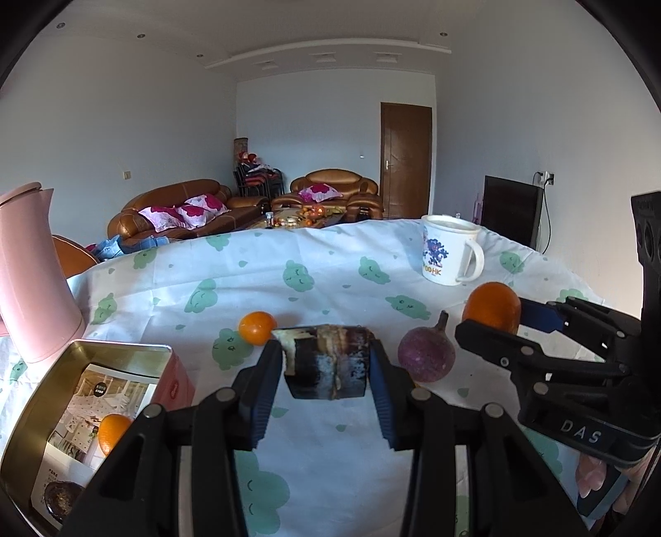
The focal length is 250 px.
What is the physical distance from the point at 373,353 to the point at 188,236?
2235mm

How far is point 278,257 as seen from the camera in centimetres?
39.3

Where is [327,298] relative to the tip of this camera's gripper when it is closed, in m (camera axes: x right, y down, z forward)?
(0.005, -0.014, 0.198)

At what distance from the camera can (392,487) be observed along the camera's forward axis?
0.117 meters

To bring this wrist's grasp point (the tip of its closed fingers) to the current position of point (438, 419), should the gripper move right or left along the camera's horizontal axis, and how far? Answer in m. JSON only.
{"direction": "right", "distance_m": 0.035}

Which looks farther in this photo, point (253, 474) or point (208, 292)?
point (208, 292)

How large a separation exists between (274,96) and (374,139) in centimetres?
196.0

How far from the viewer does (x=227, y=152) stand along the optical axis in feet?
12.333

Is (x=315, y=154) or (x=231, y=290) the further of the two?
(x=315, y=154)

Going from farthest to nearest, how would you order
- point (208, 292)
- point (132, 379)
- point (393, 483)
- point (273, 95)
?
point (273, 95)
point (208, 292)
point (132, 379)
point (393, 483)

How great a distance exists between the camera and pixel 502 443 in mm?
47

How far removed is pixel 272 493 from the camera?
0.375ft

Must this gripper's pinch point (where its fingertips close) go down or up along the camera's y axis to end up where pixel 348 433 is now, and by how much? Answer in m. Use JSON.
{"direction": "down", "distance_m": 0.075}

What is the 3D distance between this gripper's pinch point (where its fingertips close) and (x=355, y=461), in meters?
0.088

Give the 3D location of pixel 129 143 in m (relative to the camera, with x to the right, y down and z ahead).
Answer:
(-2.142, -1.538, 1.838)

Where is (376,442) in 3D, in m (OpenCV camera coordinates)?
(0.038, 0.113, 0.151)

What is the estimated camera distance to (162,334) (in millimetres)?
255

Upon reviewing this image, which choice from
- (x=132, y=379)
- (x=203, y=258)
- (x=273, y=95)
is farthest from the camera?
(x=273, y=95)

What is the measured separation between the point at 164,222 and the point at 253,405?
2.434m

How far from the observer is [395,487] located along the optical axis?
0.117 meters

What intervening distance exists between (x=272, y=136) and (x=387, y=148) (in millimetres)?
2026

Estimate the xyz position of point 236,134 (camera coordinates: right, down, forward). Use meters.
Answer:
(-1.626, -2.764, 3.946)

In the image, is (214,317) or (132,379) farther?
(214,317)

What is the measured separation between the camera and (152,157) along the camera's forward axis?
2242mm

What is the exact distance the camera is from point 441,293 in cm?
34.4

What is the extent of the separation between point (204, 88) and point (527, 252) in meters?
4.414

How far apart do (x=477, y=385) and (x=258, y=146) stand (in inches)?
187.81
